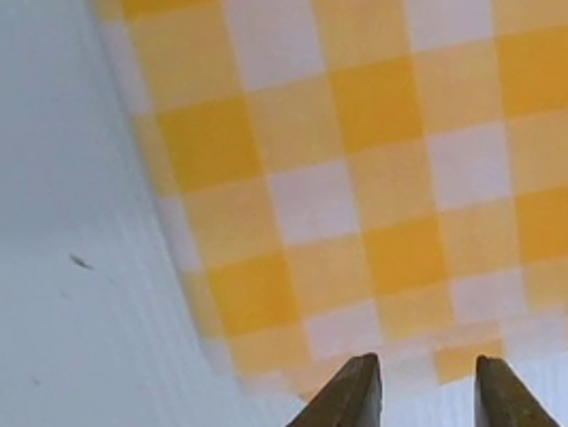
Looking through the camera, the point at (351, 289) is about 272 mm away.
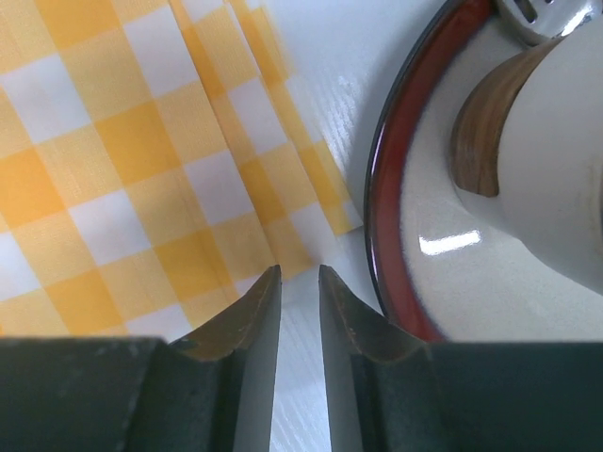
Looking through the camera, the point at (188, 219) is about 148 mm away.
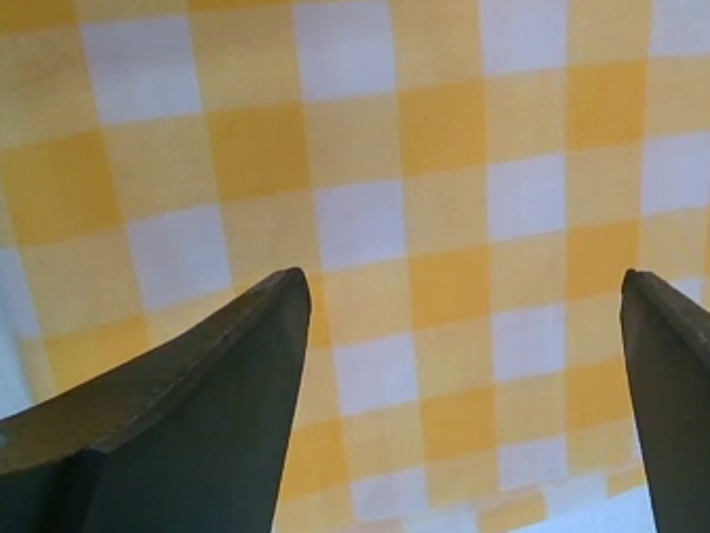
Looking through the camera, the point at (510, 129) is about 233 mm away.
